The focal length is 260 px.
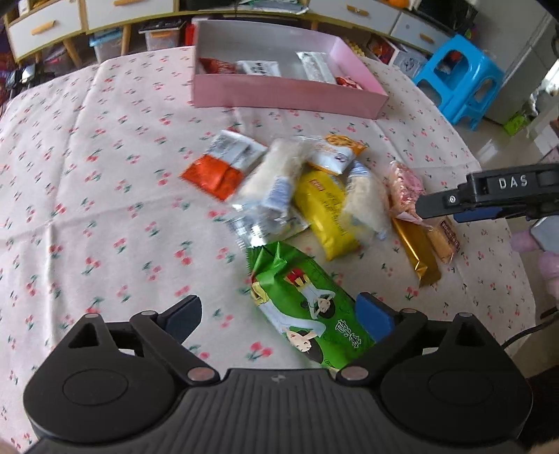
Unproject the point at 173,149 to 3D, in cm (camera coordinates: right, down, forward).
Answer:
(-10.0, -8.5, 22.6)

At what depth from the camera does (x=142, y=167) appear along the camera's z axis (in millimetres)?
212

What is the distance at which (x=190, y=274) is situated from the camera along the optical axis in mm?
184

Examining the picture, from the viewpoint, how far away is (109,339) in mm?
68

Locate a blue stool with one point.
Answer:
(457, 80)

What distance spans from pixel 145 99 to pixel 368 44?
1.549 m

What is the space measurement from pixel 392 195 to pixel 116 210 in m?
0.261

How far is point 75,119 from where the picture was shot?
0.221 m

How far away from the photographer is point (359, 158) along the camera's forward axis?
0.279 m

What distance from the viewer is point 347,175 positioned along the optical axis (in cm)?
24.7

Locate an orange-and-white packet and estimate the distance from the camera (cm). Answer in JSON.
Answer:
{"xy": [220, 168], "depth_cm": 21.4}

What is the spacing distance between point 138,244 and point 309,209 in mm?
142

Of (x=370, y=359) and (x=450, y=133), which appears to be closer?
(x=370, y=359)

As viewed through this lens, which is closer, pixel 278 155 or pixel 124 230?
pixel 124 230

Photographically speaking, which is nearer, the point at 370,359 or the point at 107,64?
the point at 370,359

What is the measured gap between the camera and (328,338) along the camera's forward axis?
0.147m

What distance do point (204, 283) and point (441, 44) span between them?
1.714 m

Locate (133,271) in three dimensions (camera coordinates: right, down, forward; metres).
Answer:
(-0.109, 0.026, 0.175)

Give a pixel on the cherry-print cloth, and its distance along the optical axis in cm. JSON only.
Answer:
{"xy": [105, 195], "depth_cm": 19.3}

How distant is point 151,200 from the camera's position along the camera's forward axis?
0.201 metres

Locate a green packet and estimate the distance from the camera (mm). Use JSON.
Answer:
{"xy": [300, 296], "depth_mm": 155}
